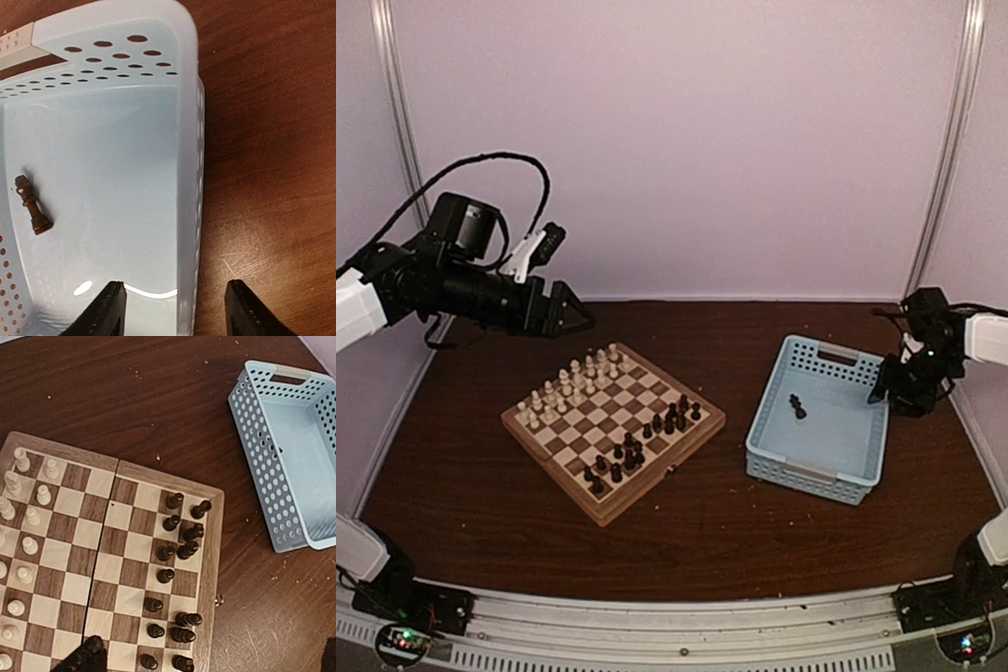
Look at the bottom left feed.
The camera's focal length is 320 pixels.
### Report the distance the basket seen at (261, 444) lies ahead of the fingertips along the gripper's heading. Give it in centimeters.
37.1 centimeters.

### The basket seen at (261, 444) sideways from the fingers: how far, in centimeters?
6.4 centimeters right.

